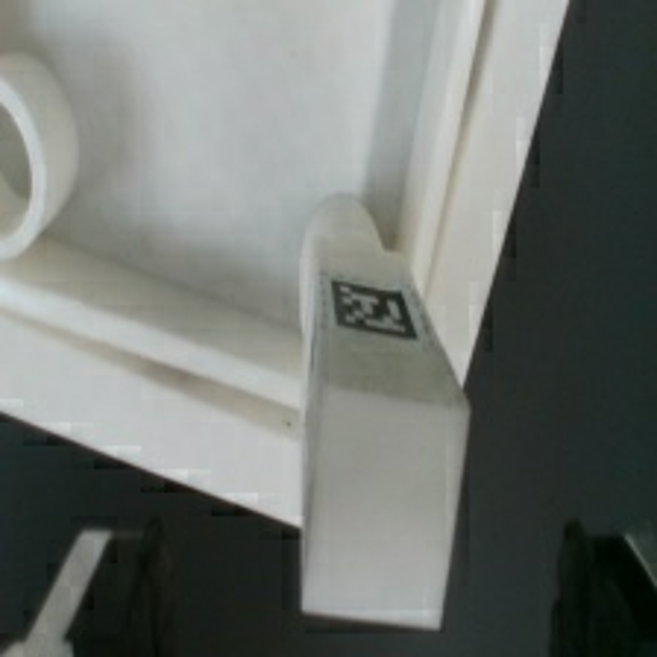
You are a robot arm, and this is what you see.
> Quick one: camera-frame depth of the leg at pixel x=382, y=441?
about 3.6 inches
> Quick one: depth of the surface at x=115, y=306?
about 6.2 inches
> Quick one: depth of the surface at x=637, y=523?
about 9.2 inches
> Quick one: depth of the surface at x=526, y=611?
about 9.4 inches
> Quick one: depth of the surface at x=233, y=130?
about 6.7 inches
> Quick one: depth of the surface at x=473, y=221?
about 6.1 inches
